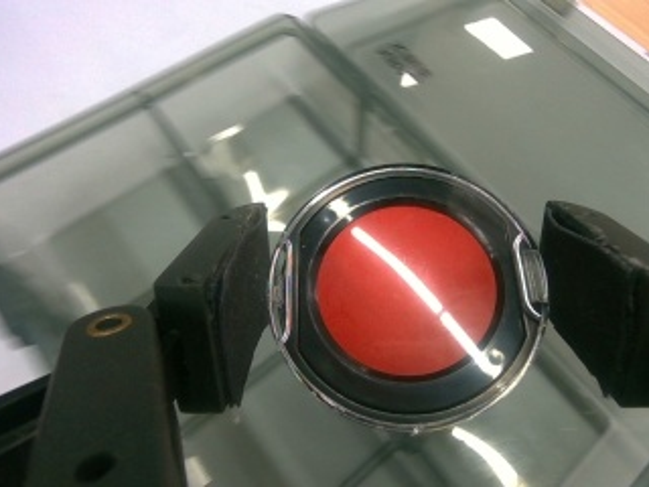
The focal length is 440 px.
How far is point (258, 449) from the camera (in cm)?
14.6
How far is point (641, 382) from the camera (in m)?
0.075
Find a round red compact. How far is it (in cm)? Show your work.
Pixel: (406, 279)
Edges: (270, 299), (544, 299)
Span in pixels = 544 − 270 = 274 px
Actual span ≈ 5.3 cm
Distance from the camera = focal length × actual span / span in pixels = 440 × 5.3 / 274 = 8.5 cm
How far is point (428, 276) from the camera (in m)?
0.086
